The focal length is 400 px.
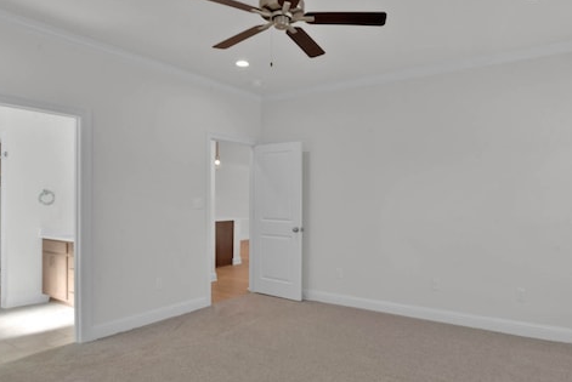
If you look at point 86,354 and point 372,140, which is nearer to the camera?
point 86,354

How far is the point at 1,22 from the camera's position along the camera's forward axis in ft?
10.8

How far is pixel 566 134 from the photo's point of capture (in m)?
3.49

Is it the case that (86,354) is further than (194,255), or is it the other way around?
(194,255)

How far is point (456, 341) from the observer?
140 inches

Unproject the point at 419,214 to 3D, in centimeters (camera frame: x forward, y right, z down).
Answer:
(431, 149, 26)

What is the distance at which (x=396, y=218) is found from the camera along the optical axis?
4.48m

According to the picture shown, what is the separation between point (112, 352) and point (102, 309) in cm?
53

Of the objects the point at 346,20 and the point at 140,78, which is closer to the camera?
the point at 346,20

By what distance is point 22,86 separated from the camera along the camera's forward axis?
340 centimetres

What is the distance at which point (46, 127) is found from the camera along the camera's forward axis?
5295 millimetres

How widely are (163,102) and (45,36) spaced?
1186 mm

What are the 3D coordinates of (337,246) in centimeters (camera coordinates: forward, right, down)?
(495, 65, 70)

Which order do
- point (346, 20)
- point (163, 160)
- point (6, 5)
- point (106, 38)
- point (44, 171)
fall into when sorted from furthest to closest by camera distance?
1. point (44, 171)
2. point (163, 160)
3. point (106, 38)
4. point (6, 5)
5. point (346, 20)

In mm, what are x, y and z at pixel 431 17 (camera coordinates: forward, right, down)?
(3113, 1168, -1385)

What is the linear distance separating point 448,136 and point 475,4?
154 centimetres

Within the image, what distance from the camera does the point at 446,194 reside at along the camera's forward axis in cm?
414

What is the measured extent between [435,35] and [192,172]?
2.95 m

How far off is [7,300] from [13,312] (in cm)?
24

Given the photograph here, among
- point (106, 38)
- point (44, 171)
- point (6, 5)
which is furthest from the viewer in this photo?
point (44, 171)

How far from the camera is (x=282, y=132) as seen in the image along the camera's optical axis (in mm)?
5488

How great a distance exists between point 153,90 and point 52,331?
263cm

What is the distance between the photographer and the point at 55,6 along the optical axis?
316cm
